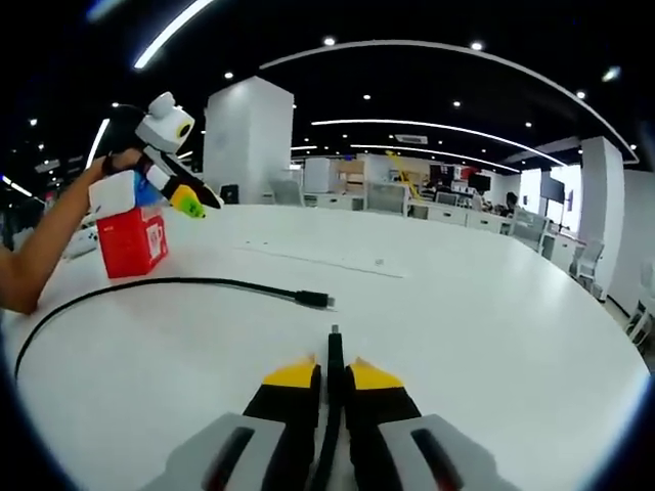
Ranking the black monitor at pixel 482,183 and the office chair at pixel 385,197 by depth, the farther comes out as the black monitor.
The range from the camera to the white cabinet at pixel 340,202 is 2.190 metres.
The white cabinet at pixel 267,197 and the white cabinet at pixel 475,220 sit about 2.317 metres from each other.
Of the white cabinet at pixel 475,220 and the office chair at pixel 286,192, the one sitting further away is the office chair.
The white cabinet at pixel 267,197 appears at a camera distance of 2.484 metres.
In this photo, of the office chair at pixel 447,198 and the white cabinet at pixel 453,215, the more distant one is the office chair.
